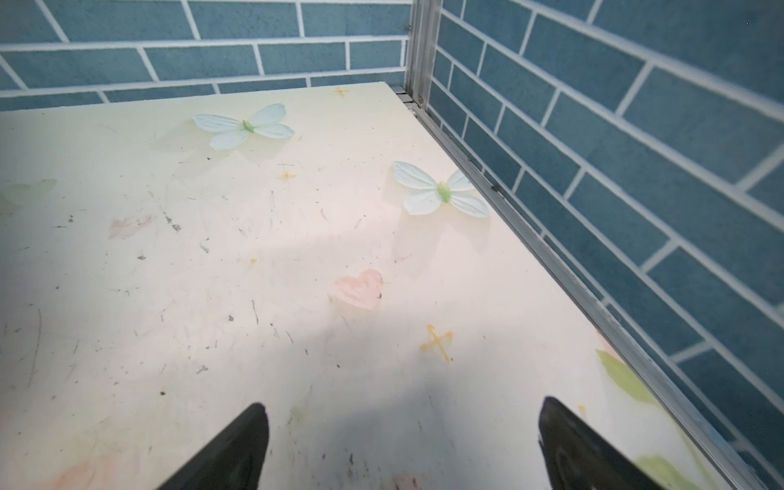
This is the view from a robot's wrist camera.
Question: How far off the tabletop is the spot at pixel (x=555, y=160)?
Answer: 0.03 m.

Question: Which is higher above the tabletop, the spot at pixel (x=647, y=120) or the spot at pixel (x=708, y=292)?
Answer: The spot at pixel (x=647, y=120).

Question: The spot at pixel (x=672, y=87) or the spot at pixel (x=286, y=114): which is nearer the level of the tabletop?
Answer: The spot at pixel (x=286, y=114).

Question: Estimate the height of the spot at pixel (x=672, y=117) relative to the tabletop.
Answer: 0.10 m.

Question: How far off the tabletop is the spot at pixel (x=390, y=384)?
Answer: 0.00 m.

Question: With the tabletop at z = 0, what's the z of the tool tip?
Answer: 0.07 m.

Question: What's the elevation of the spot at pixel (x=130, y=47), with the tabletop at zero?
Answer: 0.04 m.

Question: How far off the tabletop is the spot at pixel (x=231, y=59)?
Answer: 0.03 m.

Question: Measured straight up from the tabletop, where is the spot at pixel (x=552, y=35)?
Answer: 0.12 m.

